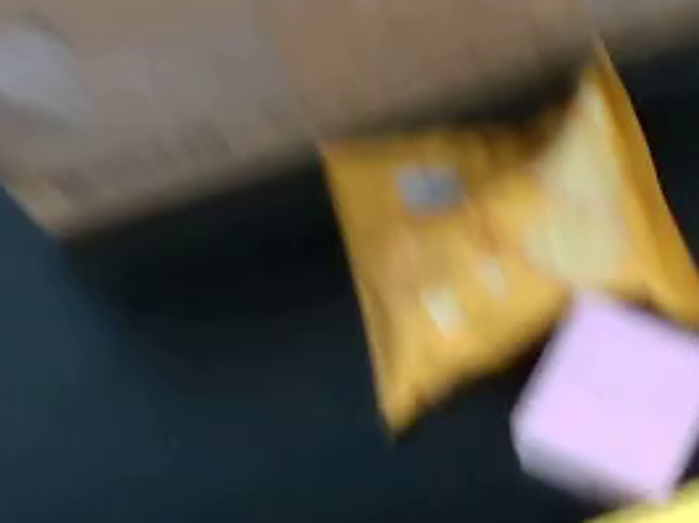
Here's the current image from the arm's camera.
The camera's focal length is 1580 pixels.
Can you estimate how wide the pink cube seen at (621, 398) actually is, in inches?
1.5 inches
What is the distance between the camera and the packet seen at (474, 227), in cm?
35.3 centimeters
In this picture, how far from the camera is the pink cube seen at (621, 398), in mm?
343 millimeters
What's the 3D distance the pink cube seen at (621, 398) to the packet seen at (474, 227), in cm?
5.1 centimeters
